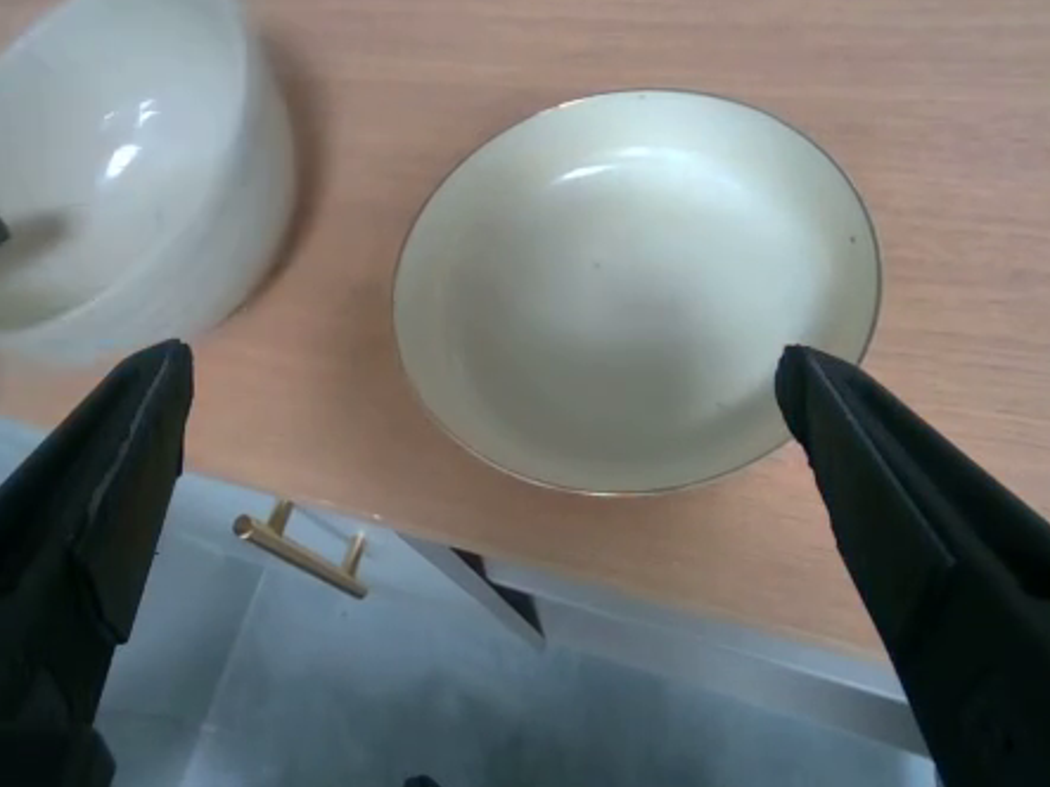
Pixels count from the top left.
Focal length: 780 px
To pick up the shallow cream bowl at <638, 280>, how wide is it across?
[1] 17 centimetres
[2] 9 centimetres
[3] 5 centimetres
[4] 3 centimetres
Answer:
1
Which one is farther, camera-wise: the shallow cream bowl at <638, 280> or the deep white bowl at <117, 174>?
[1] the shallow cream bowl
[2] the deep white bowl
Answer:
2
